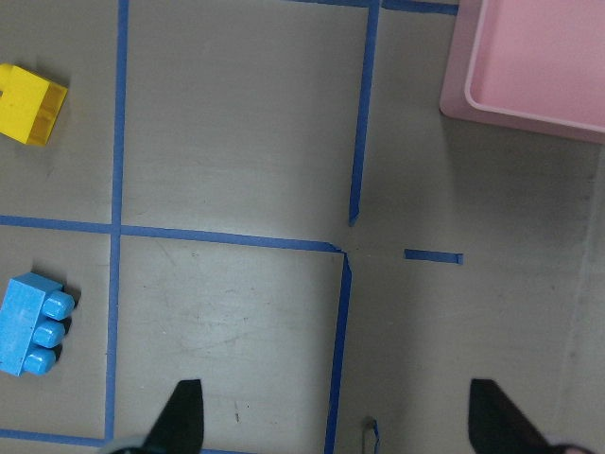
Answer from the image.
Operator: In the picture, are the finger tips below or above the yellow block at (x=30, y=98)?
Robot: below
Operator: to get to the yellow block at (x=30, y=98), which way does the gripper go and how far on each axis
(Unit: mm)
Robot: 270 mm left, 150 mm up, 263 mm forward
